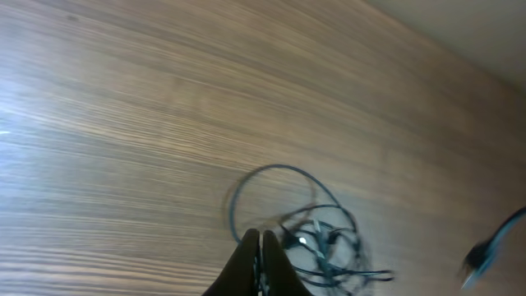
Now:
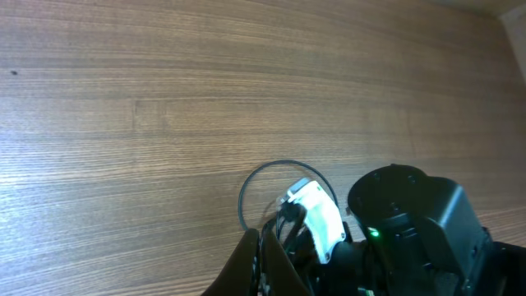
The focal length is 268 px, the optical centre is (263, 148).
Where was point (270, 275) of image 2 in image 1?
on the gripper
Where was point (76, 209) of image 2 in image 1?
[91, 165]
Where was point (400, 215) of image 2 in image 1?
moved
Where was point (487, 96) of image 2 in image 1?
[501, 169]
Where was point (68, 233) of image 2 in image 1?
[78, 186]
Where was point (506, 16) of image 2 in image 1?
out of view
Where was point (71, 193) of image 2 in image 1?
[92, 148]
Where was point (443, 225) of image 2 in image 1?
moved
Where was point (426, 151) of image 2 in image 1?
[432, 205]
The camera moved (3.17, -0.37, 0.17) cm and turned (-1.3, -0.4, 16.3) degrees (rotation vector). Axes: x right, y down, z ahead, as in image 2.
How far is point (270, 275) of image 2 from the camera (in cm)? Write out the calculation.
Same point in image 1: it moves with the camera, so can't triangulate
Depth ≈ 6.2 cm
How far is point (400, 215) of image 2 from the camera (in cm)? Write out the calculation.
Same point in image 1: it moved, so can't triangulate
Depth ≈ 16.6 cm
